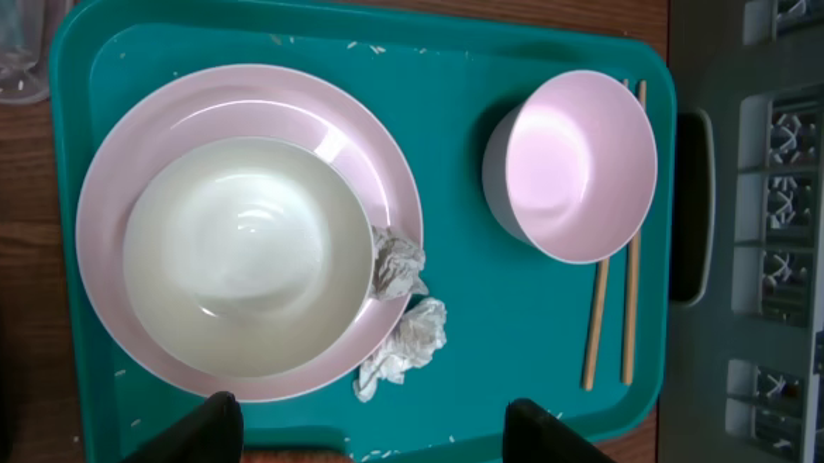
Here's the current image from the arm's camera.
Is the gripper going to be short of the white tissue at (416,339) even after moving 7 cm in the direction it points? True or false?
True.
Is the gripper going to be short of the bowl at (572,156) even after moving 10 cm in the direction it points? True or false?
True.
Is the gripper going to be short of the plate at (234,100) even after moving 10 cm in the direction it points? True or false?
True.
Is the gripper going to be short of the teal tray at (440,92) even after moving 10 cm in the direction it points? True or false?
True.
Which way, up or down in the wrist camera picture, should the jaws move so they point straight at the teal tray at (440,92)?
That's a move up.
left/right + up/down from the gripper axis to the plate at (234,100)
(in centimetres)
Aligning the claw with the plate at (234,100) in the gripper's frame takes 7.6 cm left and 3.8 cm up.
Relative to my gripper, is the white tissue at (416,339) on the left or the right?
I'm going with right.
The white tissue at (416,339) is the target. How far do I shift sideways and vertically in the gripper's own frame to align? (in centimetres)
It's 2.5 cm right and 9.4 cm down in the gripper's frame.
